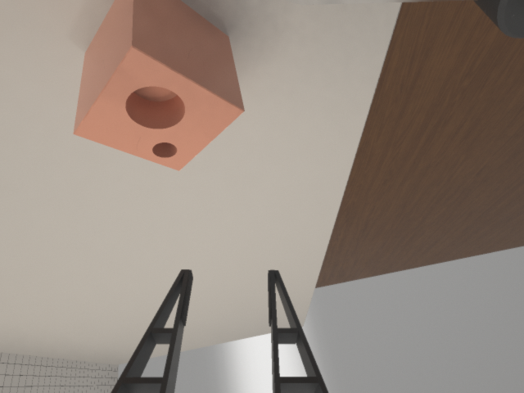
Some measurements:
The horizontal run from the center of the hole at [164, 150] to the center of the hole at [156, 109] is 33 millimetres.
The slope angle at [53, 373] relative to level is 90 deg.
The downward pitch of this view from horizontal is 30 deg.
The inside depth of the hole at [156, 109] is 22 millimetres.
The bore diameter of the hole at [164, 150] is 14 millimetres.
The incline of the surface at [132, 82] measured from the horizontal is 0 deg.
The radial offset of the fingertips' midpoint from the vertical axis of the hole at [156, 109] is 31 millimetres.
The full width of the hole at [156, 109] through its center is 30 millimetres.
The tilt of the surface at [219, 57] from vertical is 0 deg.
